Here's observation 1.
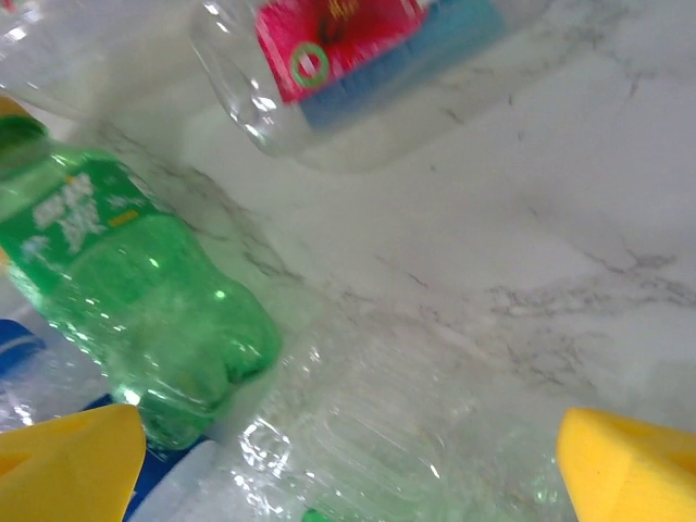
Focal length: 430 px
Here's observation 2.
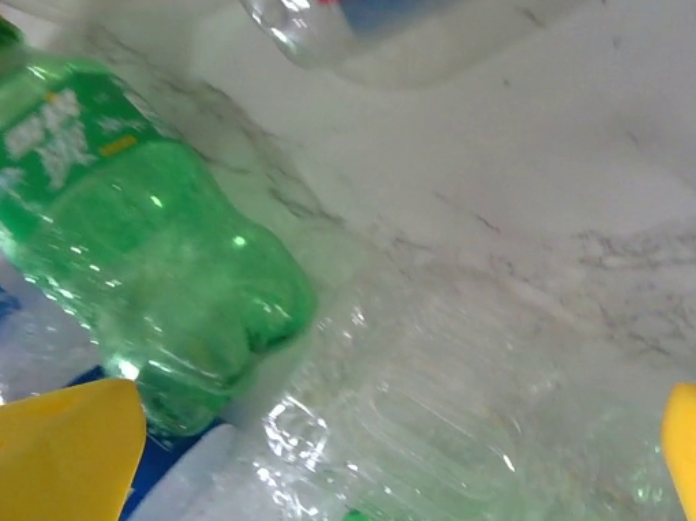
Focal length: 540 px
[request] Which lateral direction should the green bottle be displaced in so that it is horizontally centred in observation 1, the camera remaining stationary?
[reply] right
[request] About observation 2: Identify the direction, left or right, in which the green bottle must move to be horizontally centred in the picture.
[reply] right
